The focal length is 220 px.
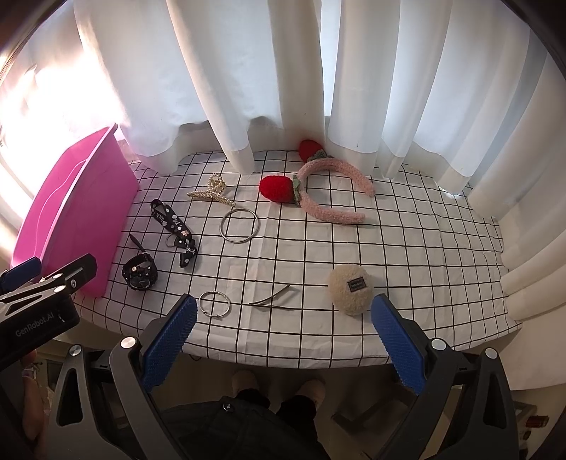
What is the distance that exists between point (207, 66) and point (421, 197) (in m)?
0.491

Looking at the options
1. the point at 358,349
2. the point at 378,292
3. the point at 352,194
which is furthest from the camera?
the point at 352,194

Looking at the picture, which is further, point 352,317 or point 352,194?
point 352,194

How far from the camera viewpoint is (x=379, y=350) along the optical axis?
28.5cm

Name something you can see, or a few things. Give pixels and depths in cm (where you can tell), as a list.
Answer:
- black watch (138, 271): 30.2 cm
- small silver bracelet (214, 303)
- large silver bangle (241, 225)
- cream fluffy clip (350, 290): 29.3 cm
- thin metal hairpin (277, 293): 33.2 cm
- pink bin (74, 219)

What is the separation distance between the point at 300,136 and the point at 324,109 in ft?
0.299

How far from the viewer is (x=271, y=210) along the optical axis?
1.329 feet

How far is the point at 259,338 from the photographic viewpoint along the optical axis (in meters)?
0.303

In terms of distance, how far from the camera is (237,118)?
0.338 meters

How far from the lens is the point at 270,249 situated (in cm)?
36.8

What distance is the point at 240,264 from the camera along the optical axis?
0.359 m

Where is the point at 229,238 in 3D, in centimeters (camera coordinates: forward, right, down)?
(38.2, -9.7, -0.5)

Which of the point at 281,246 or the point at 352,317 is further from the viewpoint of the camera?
the point at 281,246

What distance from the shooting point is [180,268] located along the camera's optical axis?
14.10 inches

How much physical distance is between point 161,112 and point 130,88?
101 mm

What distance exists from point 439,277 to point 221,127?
0.486m

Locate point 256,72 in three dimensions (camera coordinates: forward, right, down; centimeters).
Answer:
(31.5, -5.1, -31.4)

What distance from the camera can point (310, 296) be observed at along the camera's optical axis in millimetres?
332
